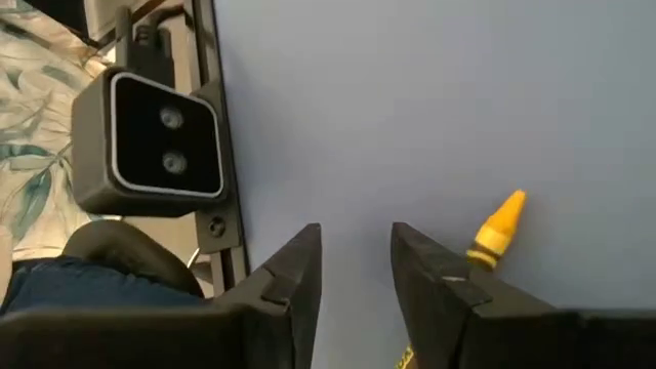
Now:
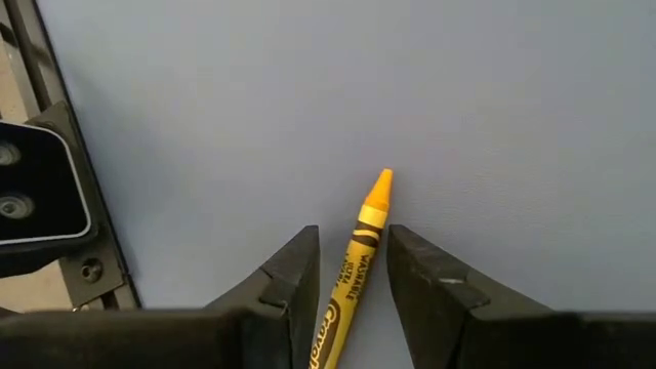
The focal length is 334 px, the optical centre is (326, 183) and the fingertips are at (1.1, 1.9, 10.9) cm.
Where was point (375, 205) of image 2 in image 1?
[498, 228]
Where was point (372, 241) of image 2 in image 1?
[487, 263]
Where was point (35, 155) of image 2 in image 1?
[192, 122]
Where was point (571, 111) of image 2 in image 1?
out of view
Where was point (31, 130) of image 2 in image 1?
[194, 101]
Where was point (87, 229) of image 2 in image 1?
[219, 191]
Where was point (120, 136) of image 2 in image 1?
[255, 115]
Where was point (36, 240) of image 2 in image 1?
[184, 193]
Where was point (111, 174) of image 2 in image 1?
[243, 147]
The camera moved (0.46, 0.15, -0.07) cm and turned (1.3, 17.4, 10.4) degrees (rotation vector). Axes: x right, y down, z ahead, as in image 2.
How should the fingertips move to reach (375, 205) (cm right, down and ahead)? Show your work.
In image 1: (498, 228)
Lens distortion: small, but the shift is too small to rely on once the turn is undone
Depth by eye ≈ 10.4 cm
Right of the camera = (x - centre x) * depth / focal length = (375 - 326) * 10.4 / 334 = 1.5 cm
Down from the camera = (y - centre y) * depth / focal length = (205 - 183) * 10.4 / 334 = 0.7 cm
From the fingertips = (right, down, depth) - fingertips = (1.5, 0.7, 10.4) - (1.1, 1.9, 10.9) = (0.4, -1.2, -0.5) cm
Between the fingers? maybe
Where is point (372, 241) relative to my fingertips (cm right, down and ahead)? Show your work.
In image 1: (487, 263)
Lens distortion: small, but the shift is too small to rely on once the turn is undone
Depth by eye ≈ 10.4 cm
Right of the camera = (x - centre x) * depth / focal length = (372 - 326) * 10.4 / 334 = 1.4 cm
Down from the camera = (y - centre y) * depth / focal length = (241 - 183) * 10.4 / 334 = 1.8 cm
From the fingertips = (right, down, depth) - fingertips = (1.4, 1.8, 10.4) - (1.1, 1.9, 10.9) = (0.3, -0.1, -0.5) cm
Between the fingers? yes
